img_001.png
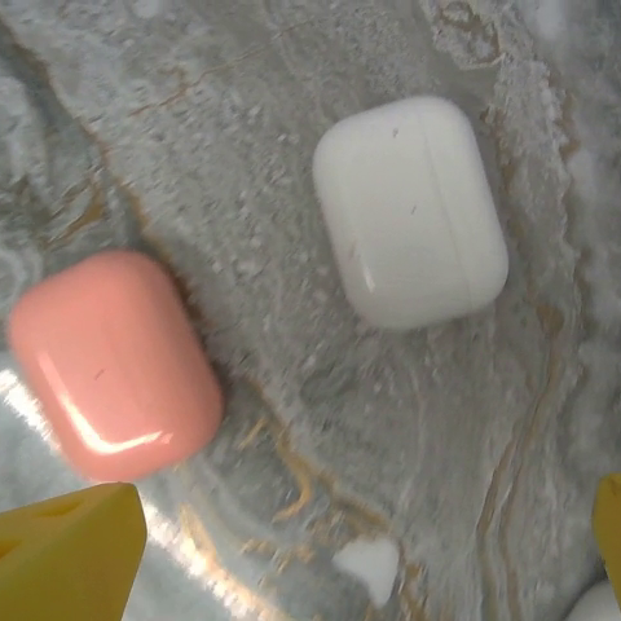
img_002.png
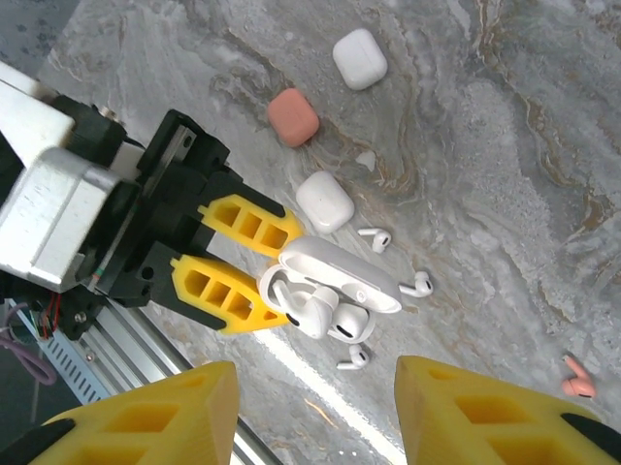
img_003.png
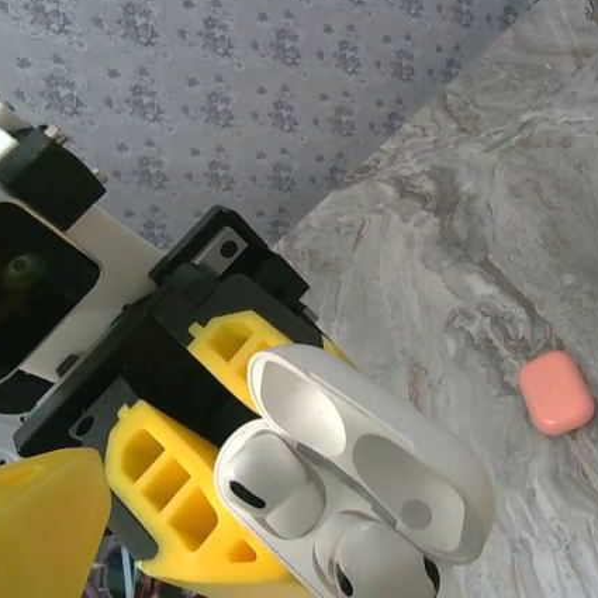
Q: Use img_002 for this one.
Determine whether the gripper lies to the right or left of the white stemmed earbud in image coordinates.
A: left
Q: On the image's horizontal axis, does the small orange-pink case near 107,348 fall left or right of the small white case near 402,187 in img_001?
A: left
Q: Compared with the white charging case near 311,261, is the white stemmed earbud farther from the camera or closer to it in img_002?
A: farther
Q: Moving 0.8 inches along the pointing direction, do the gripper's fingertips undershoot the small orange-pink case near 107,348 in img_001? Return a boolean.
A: True
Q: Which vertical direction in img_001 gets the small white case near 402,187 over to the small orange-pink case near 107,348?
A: down
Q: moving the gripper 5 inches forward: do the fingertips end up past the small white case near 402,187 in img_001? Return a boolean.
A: True
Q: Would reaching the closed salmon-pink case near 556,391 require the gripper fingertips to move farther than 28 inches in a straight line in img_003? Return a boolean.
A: False
